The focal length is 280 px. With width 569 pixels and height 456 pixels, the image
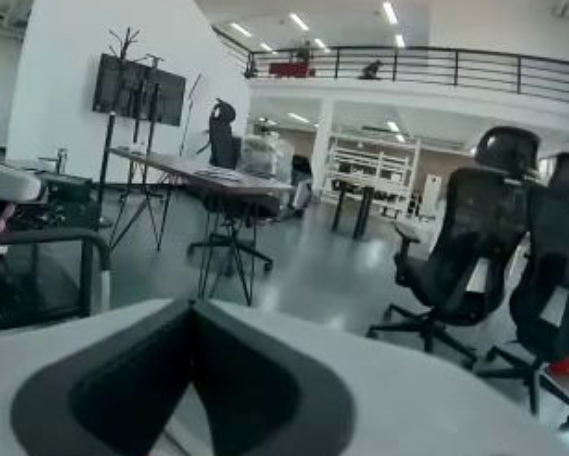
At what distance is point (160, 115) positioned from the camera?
297.0 cm

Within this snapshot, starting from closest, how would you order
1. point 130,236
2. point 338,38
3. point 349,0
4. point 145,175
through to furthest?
1. point 130,236
2. point 145,175
3. point 349,0
4. point 338,38

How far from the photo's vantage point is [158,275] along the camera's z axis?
5.432ft

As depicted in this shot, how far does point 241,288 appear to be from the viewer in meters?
1.821

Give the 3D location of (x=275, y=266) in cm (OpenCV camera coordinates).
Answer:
(-7.0, 30.6, 233.5)

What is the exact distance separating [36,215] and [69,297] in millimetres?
522

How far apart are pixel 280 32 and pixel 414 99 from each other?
12.106 ft

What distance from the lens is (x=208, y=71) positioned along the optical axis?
143.70 inches

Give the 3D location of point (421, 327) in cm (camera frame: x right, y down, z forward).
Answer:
(76.7, 55.7, 159.4)

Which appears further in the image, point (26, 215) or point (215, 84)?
point (215, 84)

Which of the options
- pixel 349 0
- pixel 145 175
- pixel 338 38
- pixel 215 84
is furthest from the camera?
pixel 338 38

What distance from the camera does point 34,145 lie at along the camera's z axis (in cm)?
155.4

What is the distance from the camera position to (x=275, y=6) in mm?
5478

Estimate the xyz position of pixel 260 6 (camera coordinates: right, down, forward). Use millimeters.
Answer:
(-265, -5324, 5554)

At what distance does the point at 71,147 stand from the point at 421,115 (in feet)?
21.049

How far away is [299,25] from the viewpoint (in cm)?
594.0

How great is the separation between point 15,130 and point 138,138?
1.518 meters

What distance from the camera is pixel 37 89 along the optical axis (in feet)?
4.610

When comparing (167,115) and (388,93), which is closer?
(167,115)

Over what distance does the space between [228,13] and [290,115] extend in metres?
3.220

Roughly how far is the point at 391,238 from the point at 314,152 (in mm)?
2743

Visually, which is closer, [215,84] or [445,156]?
[215,84]

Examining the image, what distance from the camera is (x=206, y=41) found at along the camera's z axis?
136.30 inches
